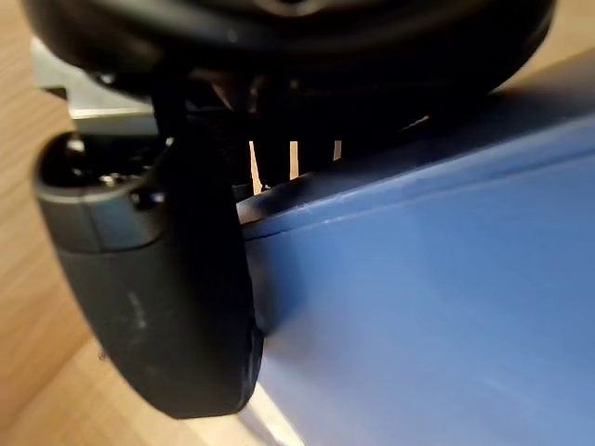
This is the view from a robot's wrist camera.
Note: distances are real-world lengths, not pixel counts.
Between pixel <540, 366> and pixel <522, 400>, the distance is 1.3 cm.
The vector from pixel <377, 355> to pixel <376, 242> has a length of 4.0 cm.
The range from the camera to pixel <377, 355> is 8.2 cm.
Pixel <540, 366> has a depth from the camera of 5.3 cm.
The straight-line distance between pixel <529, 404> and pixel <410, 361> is 2.6 cm.
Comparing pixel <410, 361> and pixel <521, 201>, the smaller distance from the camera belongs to pixel <521, 201>.
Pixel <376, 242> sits 6.2 cm from the camera.
